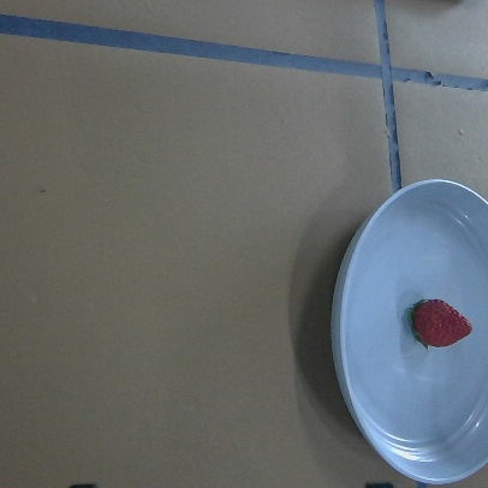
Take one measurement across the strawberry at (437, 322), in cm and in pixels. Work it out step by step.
Physical span: about 3.2 cm
Opposite edges: (419, 341), (452, 308)
Span in pixels = sqrt((452 - 419)^2 + (341 - 308)^2) = 47 px
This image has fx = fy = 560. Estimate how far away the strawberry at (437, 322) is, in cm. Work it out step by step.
Depth = focal length * physical span / span in pixels = 560 * 3.2 / 47 = 38.1 cm
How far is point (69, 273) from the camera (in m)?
0.278
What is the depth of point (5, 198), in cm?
26.6
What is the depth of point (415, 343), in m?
0.387
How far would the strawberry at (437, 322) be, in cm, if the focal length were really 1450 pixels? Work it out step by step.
Depth = focal length * physical span / span in pixels = 1450 * 3.2 / 47 = 98.7 cm
